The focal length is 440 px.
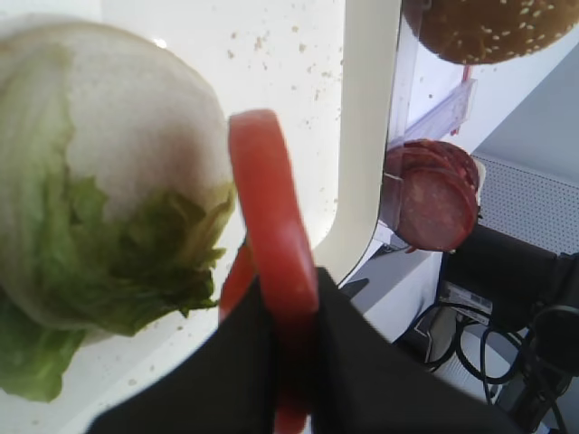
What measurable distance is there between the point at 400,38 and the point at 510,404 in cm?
45.0

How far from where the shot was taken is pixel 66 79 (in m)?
0.101

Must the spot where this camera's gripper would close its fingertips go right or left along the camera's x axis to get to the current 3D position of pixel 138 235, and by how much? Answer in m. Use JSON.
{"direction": "left", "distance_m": 0.046}

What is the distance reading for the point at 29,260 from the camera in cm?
9.5

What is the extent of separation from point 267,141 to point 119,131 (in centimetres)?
5.1

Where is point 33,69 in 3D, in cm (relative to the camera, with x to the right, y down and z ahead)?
(-5.5, -2.7, 9.6)

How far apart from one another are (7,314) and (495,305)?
42.8 cm

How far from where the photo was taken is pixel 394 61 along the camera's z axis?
21.0cm

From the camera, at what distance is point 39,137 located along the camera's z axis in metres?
0.095

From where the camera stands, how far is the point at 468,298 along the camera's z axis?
1.482ft

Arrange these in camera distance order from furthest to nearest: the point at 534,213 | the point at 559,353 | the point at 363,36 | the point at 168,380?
1. the point at 534,213
2. the point at 559,353
3. the point at 363,36
4. the point at 168,380

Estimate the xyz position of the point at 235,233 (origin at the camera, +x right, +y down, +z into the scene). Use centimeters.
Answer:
(-2.5, 1.7, 20.2)

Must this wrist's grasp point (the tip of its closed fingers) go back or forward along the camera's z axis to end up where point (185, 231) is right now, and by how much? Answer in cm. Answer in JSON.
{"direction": "forward", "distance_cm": 2.2}

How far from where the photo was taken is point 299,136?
0.702ft

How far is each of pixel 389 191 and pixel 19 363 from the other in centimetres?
20.4

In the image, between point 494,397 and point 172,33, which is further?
point 494,397

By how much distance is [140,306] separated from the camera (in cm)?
13.6

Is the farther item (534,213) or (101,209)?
(534,213)

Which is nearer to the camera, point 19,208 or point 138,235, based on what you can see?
point 19,208

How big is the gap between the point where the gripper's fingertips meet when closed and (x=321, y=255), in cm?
14.9

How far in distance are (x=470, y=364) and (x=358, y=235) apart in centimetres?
33.6

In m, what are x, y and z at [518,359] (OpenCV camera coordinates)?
(0.229, 0.164, 0.449)

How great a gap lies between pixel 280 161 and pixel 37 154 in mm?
52

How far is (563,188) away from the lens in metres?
1.588

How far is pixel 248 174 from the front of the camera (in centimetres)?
8.6

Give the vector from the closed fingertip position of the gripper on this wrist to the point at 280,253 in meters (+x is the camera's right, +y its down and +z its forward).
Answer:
(-0.003, -0.017, -0.035)

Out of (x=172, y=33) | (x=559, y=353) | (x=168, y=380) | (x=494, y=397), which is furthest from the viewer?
(x=494, y=397)
